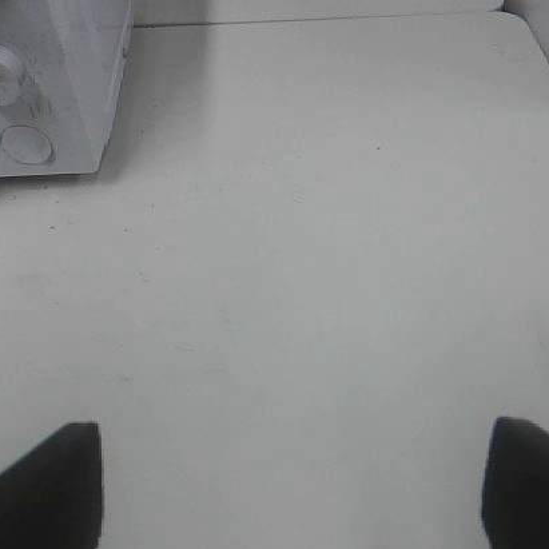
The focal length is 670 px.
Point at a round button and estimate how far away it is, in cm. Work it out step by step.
Position in the image: (24, 143)
Opposite edges: (2, 144), (51, 144)
Size in pixels = 51 − 2 = 49 px
Actual size ≈ 3.5 cm
Depth = focal length × actual size ÷ size in pixels = 670 × 3.5 ÷ 49 = 47.9 cm
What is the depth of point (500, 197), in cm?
51.3
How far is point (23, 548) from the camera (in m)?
0.087
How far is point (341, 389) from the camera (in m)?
0.405
